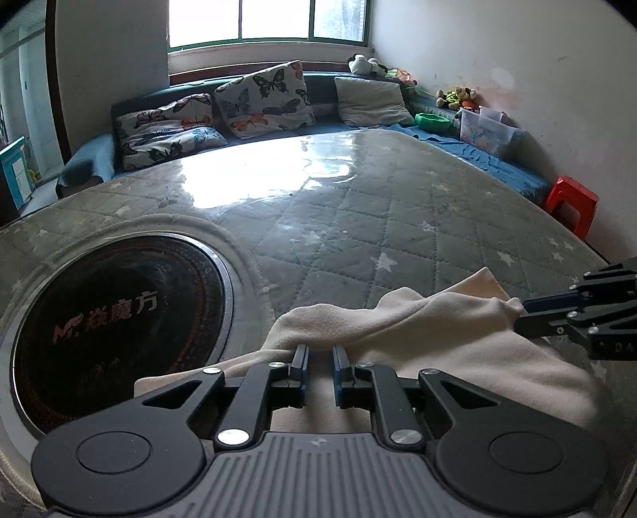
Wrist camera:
<question>What's the range from the camera to the spot at (542, 387), in mm? Roughly is fine.</question>
<answer>127 mm</answer>
<question>From the camera, how far is the spot at (334, 68), in mm? Roughly is fine.</question>
<answer>2061 mm</answer>
<question>If I drew a straight line from the spot at (334, 68) to the spot at (546, 397), how long would it be, in mm? Roughly is fine.</question>
<answer>2711 mm</answer>
<question>depth check: the spot at (291, 184) beyond the spot at (546, 397)? (yes/no)</question>
<answer>Yes</answer>
